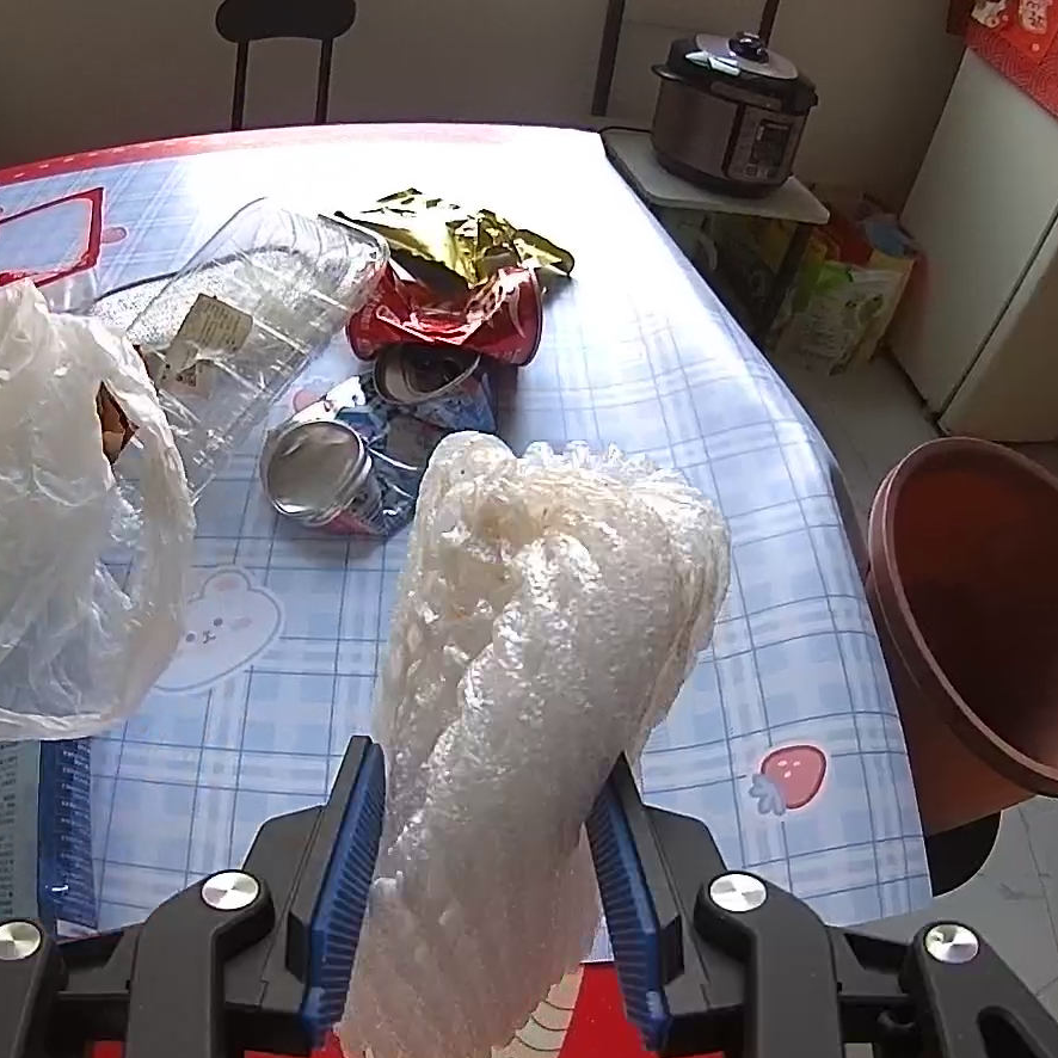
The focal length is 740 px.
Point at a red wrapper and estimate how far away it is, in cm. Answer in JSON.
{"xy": [499, 318], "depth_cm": 34.7}
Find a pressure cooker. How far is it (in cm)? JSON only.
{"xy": [732, 102], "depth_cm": 99.6}
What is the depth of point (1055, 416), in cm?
142.0
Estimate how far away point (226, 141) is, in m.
0.572
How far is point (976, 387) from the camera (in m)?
1.328
